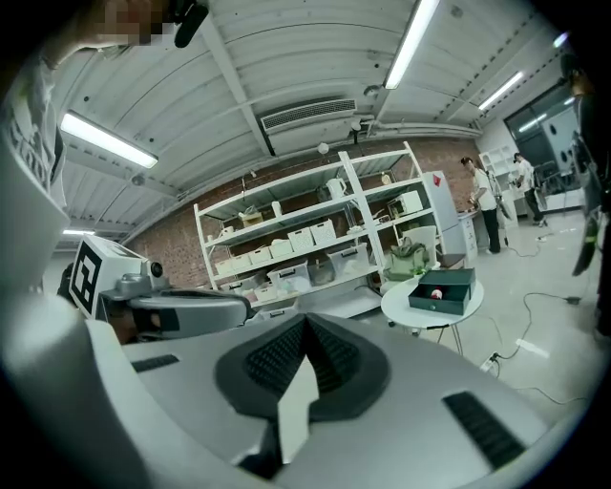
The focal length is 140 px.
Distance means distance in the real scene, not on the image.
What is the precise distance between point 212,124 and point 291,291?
90.39 inches

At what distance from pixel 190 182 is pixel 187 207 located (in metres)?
0.498

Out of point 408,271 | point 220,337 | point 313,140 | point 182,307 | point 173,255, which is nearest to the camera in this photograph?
point 220,337

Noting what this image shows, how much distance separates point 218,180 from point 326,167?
1.814 metres

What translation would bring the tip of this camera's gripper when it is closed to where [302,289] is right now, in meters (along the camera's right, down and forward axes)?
(-0.023, 0.450, 1.310)

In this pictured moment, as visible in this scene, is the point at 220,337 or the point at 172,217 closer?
the point at 220,337

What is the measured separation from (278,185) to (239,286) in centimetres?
122.8

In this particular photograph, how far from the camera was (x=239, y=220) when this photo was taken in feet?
6.897

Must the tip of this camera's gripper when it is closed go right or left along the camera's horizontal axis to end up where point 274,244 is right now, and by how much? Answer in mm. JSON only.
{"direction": "left", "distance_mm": 327}

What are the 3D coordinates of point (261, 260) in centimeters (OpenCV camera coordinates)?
(-48.2, 21.7, 153.0)

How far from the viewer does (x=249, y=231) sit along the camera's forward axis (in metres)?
1.500

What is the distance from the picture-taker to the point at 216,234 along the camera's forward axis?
6.991 feet

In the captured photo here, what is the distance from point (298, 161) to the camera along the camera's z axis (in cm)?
217.9

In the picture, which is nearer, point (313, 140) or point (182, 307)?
point (182, 307)

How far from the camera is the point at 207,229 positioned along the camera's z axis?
214.2cm

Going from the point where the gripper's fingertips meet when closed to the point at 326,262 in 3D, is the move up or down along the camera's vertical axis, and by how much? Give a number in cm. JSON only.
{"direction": "down", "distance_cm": 17.1}

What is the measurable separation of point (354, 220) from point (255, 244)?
59.99 inches

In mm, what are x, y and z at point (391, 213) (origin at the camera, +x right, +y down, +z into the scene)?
(1242, -387, 1859)

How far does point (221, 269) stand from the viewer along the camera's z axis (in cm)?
156.3

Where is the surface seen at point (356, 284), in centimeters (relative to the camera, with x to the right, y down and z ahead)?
(78.7, 66.8, 207.8)

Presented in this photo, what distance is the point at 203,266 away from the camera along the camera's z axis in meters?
2.123

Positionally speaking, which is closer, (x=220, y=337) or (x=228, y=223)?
(x=220, y=337)

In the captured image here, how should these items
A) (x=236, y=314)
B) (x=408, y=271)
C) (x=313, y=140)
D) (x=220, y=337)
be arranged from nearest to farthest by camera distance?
1. (x=220, y=337)
2. (x=236, y=314)
3. (x=408, y=271)
4. (x=313, y=140)

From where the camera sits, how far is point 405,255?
4.259 ft

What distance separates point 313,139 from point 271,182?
1075 mm

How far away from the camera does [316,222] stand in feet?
6.932

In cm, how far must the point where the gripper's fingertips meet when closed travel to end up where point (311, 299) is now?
213.4
